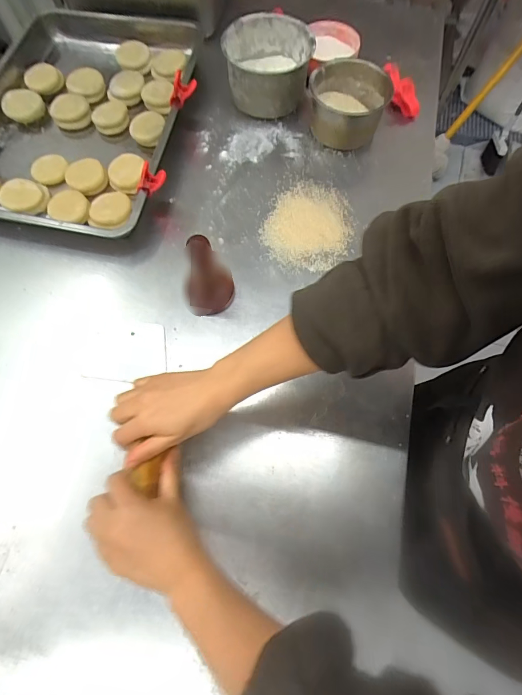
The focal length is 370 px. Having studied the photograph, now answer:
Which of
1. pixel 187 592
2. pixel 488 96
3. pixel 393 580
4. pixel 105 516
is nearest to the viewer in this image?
pixel 187 592

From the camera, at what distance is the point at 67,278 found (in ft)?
1.824

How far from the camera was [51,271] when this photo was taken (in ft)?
1.831

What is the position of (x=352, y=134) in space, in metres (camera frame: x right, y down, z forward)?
(0.153, -0.356, 0.620)

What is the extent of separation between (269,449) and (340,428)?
0.095m

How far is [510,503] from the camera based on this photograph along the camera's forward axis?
0.669ft

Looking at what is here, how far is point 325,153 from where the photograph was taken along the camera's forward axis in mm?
642

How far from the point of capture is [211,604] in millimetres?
292

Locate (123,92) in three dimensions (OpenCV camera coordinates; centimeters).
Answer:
(-24.4, -45.2, 65.6)

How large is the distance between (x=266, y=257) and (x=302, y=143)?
237 mm

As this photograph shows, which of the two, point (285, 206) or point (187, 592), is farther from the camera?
point (285, 206)

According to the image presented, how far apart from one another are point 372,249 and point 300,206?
34.4cm

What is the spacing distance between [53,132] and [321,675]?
822 millimetres

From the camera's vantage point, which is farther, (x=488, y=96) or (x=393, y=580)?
(x=488, y=96)

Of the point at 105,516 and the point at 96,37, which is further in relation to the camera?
the point at 96,37

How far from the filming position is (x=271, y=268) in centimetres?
56.0

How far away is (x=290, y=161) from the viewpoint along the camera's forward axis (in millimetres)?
635

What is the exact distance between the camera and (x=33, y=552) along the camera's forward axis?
0.433 meters

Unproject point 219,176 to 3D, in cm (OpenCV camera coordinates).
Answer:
(-7.0, -28.6, 62.0)

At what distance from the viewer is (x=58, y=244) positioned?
571mm

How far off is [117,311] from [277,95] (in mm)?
454

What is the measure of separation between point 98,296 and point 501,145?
1837 mm

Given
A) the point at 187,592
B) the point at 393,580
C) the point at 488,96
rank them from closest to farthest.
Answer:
the point at 187,592 → the point at 393,580 → the point at 488,96
